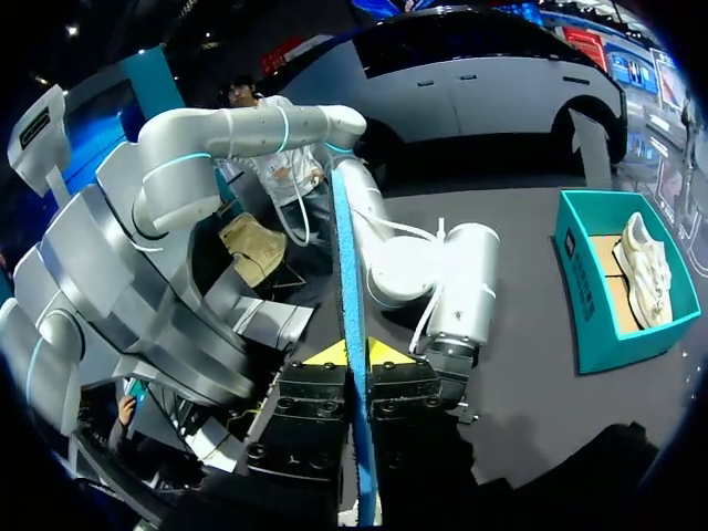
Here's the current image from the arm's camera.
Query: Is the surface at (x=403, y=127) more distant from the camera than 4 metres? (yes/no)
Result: no
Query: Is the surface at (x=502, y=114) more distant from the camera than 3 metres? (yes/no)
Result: no
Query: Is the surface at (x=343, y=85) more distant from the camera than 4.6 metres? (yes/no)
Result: no
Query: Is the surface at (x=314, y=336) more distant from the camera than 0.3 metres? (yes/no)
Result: yes
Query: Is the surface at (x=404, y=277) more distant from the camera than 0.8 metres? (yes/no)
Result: no
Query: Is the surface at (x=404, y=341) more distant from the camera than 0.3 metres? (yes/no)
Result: yes
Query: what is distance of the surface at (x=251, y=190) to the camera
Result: about 3.22 metres
